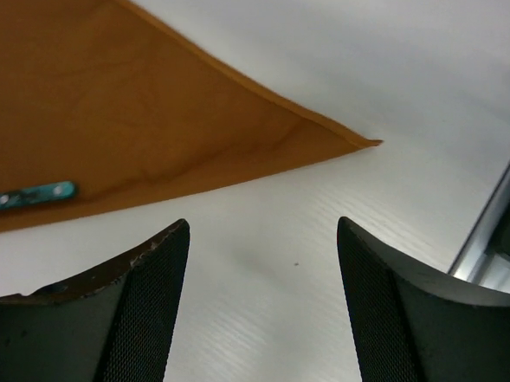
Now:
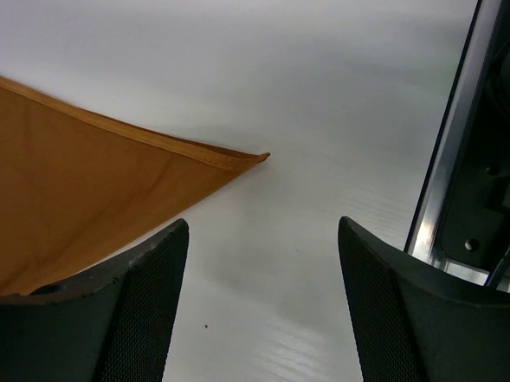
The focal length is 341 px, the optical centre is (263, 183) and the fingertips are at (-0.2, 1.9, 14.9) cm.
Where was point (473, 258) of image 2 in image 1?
out of view
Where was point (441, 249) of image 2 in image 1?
[498, 243]
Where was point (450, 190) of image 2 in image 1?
out of view
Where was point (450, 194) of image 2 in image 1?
out of view
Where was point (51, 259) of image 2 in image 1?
[164, 179]
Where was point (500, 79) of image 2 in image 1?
out of view
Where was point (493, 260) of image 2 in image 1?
out of view
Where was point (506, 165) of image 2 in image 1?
out of view
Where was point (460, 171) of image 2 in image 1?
out of view
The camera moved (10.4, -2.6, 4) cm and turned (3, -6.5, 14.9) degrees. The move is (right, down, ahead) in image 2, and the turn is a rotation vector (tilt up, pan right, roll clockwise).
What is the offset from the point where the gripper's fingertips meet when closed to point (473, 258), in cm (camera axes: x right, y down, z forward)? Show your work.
Match in image 1: out of view, so can't triangulate
Depth by eye ≈ 16.3 cm
Right of the camera ≈ 10.2 cm
Down from the camera ≈ 3.6 cm
From the fingertips = (right, down, depth) - fingertips = (10.2, 3.6, 16.3) - (-0.2, 1.9, 14.9) = (10.4, 1.7, 1.4) cm
Would closing now pinch that exact spot? no
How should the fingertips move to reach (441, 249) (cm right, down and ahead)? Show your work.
Match in image 1: (498, 243)
Lens distortion: small
With the camera's turn undone = (498, 243) rotated by (-3, 6.5, -14.9) degrees = (573, 194)
Shift in x = 573 - 441 = 132 px
Pixels from centre = 573 - 263 = 310 px
Depth = (focal length * move right - pixels from centre * move ahead) / shift = (341 * 10.4 - 310 * 4) / 132 = (3546.4 - 1240) / 132 = 2306.4 / 132 = 17.5 cm
Right of the camera = (x - centre x) * depth / focal length = (441 - 263) * 17.5 / 341 = 9.1 cm
Down from the camera = (y - centre y) * depth / focal length = (249 - 183) * 17.5 / 341 = 3.4 cm
From the fingertips = (right, down, depth) - fingertips = (9.1, 3.4, 17.5) - (-0.2, 1.9, 14.9) = (9.3, 1.5, 2.6) cm
Would closing now pinch that exact spot? no
